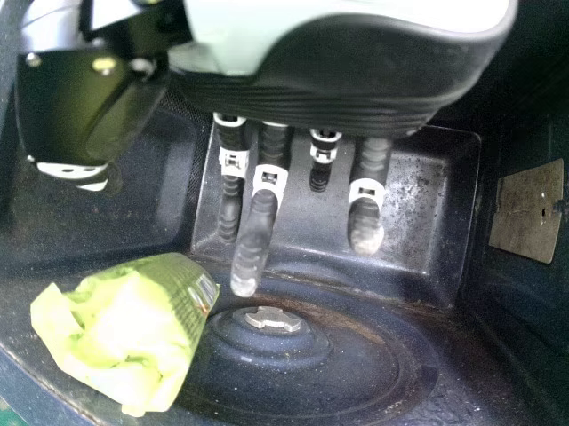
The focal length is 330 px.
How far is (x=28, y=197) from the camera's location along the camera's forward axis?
165 millimetres

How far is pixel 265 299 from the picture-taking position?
0.260m

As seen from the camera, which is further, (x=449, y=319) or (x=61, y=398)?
(x=449, y=319)

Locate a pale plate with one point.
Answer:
(529,212)

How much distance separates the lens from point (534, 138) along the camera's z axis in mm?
169

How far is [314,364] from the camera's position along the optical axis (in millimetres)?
167

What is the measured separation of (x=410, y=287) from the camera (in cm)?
32.2

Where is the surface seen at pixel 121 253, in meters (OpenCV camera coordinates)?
(-0.151, 0.052, 0.253)

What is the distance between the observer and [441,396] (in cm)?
13.4

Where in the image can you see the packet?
(134, 329)

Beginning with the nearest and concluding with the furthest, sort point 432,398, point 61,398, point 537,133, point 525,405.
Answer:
point 61,398
point 525,405
point 432,398
point 537,133

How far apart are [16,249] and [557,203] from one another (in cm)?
31.4

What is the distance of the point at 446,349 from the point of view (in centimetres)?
19.4

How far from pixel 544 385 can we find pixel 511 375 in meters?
0.034

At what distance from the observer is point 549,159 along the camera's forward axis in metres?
0.146

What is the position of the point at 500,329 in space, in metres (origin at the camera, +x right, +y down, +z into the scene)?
(0.132, 0.089, 0.174)

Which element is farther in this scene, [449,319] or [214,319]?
[449,319]

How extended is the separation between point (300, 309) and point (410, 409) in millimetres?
147

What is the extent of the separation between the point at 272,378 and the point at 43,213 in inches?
7.13
